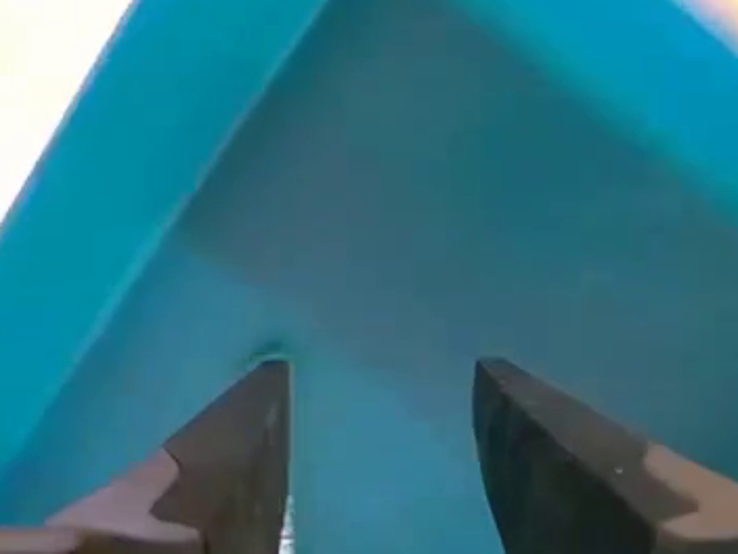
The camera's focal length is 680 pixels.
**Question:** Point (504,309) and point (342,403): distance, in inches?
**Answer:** Approximately 2.0 inches.

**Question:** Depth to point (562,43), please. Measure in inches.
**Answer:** Approximately 6.1 inches.

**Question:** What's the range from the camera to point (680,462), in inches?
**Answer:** Approximately 2.9 inches.

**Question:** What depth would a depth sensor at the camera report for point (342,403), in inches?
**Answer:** Approximately 7.2 inches.

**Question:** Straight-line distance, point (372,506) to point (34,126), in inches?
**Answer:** Approximately 5.4 inches.

